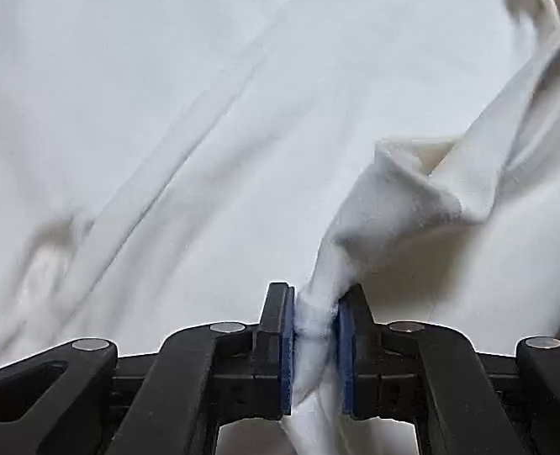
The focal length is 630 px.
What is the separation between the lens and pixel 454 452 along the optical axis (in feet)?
0.23

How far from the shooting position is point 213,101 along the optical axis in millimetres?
226

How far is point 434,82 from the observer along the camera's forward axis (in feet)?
0.74

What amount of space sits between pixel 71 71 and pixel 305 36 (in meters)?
0.10

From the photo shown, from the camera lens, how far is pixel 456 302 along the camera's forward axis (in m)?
0.18

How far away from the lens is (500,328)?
0.17 m

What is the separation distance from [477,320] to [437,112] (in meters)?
0.08

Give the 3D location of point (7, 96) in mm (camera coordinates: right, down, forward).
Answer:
(-110, -50, 233)

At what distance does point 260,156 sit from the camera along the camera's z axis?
214mm

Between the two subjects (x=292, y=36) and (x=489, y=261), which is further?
(x=292, y=36)

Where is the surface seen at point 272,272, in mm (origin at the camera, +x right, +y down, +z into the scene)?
(-3, 14, 195)

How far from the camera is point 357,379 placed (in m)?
0.10

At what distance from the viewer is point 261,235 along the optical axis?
20.0 cm

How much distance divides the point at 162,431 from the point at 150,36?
201 mm

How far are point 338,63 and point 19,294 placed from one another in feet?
0.47

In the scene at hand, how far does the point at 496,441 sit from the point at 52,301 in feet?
0.52

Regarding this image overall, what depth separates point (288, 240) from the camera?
199 mm

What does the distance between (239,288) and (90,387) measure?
106mm

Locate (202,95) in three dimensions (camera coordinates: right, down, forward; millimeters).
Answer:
(-29, -48, 228)
